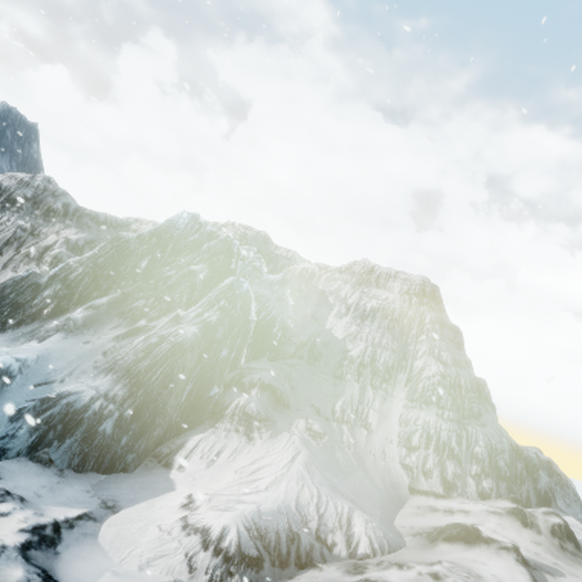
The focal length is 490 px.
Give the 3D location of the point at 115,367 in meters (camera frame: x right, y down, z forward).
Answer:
(-3.17, 1.46, 9.72)

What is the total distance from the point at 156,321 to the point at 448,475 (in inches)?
279

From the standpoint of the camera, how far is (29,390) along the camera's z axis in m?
8.77

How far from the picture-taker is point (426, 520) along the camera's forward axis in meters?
8.19

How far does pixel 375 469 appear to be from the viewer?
9.54m

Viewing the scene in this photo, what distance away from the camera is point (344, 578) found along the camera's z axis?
232 inches

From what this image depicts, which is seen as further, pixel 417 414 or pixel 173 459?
pixel 417 414

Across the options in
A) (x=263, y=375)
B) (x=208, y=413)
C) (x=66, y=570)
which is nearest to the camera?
(x=66, y=570)

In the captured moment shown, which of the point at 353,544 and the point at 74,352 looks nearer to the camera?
the point at 353,544

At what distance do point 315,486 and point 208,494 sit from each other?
170cm

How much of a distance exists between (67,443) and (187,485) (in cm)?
193

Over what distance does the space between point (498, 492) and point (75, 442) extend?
8109 millimetres

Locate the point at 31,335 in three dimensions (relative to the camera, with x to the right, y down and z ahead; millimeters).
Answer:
(-4941, 902, 10471)

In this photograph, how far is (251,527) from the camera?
6.48 metres

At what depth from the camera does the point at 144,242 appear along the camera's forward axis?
13.3 meters

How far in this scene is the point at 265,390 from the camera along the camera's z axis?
10.1 meters

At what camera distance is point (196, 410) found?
964cm

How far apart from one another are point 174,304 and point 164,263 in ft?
5.43

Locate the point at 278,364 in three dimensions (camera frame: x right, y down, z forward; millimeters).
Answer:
(-205, 1731, 11470)

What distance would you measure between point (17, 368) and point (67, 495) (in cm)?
273

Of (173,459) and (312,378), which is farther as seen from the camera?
(312,378)

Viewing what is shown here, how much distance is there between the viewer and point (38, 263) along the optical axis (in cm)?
1471

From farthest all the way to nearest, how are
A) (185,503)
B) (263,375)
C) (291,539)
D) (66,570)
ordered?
(263,375), (185,503), (291,539), (66,570)
